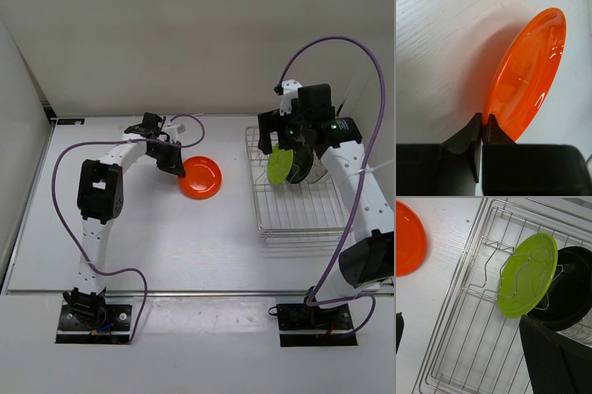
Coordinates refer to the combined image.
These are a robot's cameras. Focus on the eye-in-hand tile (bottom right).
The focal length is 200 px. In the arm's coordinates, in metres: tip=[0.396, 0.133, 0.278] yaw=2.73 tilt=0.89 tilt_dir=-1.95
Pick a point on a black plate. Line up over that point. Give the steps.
Black plate: pixel (576, 284)
Going straight down, the gripper lands at: (471, 305)
Error right in the image ~ 0.166 m
Error up in the image ~ 0.037 m
Image right, in the arm's axes = (cos(yaw), sin(yaw)) = (cos(2.73), sin(2.73)) = (-0.916, 0.400)
Image up, in the arm's axes = (-sin(yaw), cos(yaw)) = (-0.400, -0.916)
Move = error right * image right + error up * image up = 0.166 * (-0.916, 0.400) + 0.037 * (-0.400, -0.916) = (-0.167, 0.033) m
New position = tip + move = (0.396, 0.133) + (-0.167, 0.033) = (0.229, 0.166) m
Distance to move = sqrt((-0.167)**2 + 0.033**2) = 0.170 m
Lined up already (within 0.02 m)? 0.170 >= 0.02, so no
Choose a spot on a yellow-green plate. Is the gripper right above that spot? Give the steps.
Yellow-green plate: pixel (528, 274)
Going straight down, the gripper lands at: (471, 305)
Error right in the image ~ 0.096 m
Error up in the image ~ 0.055 m
Image right, in the arm's axes = (cos(yaw), sin(yaw)) = (cos(2.73), sin(2.73)) = (-0.916, 0.400)
Image up, in the arm's axes = (-sin(yaw), cos(yaw)) = (-0.400, -0.916)
Move = error right * image right + error up * image up = 0.096 * (-0.916, 0.400) + 0.055 * (-0.400, -0.916) = (-0.110, -0.012) m
New position = tip + move = (0.396, 0.133) + (-0.110, -0.012) = (0.286, 0.121) m
Distance to move = sqrt((-0.110)**2 + (-0.012)**2) = 0.111 m
Lined up (within 0.02 m)? 0.111 >= 0.02, so no
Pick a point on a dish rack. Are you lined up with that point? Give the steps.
Dish rack: pixel (459, 274)
Going straight down, the gripper lands at: (471, 305)
Error right in the image ~ -0.024 m
Error up in the image ~ 0.066 m
Image right, in the arm's axes = (cos(yaw), sin(yaw)) = (cos(2.73), sin(2.73)) = (-0.916, 0.400)
Image up, in the arm's axes = (-sin(yaw), cos(yaw)) = (-0.400, -0.916)
Move = error right * image right + error up * image up = -0.024 * (-0.916, 0.400) + 0.066 * (-0.400, -0.916) = (-0.004, -0.070) m
New position = tip + move = (0.396, 0.133) + (-0.004, -0.070) = (0.392, 0.063) m
Distance to move = sqrt((-0.004)**2 + (-0.070)**2) = 0.070 m
Lined up (within 0.02 m)? 0.070 >= 0.02, so no
